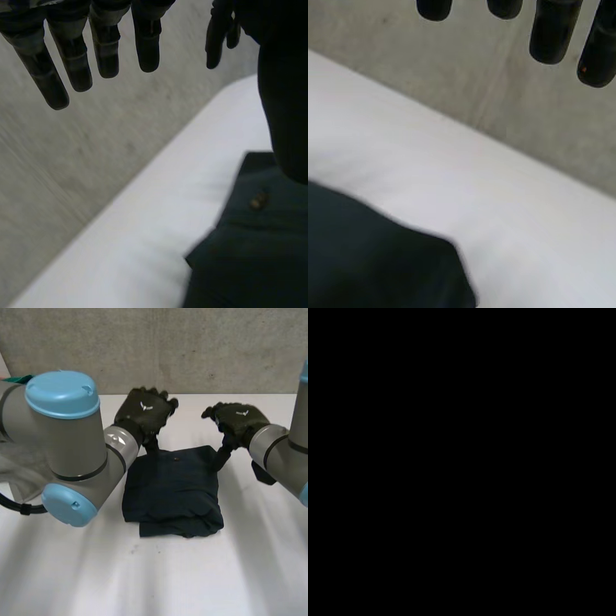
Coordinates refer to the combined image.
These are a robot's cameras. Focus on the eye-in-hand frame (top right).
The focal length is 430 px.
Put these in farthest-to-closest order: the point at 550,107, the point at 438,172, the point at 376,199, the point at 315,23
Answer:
the point at 315,23, the point at 550,107, the point at 438,172, the point at 376,199

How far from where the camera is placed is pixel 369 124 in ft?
1.821

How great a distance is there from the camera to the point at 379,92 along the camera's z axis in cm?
69.6

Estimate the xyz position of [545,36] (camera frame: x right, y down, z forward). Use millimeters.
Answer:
(28, -40, 155)

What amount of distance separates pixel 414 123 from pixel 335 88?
13.8cm

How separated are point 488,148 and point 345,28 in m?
0.341

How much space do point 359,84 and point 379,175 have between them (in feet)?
0.989

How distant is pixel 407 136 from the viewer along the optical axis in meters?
0.563

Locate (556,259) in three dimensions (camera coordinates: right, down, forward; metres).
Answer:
(0.087, 0.099, 0.410)

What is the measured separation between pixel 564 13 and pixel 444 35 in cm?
55.1

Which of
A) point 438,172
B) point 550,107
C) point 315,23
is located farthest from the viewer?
point 315,23

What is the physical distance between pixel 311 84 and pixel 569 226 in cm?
40.4

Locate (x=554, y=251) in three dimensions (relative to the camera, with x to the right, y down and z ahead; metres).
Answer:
(0.088, 0.094, 0.423)

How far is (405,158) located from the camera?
498 millimetres

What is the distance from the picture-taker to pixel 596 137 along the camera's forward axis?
0.617 m

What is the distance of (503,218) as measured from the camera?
1.467 feet

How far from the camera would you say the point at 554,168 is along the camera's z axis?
64.9 cm

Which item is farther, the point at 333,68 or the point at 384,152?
the point at 333,68

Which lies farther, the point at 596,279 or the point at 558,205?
the point at 558,205

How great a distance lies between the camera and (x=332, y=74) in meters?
0.703

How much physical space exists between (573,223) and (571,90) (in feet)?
0.671

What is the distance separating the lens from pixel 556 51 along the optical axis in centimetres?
16.1
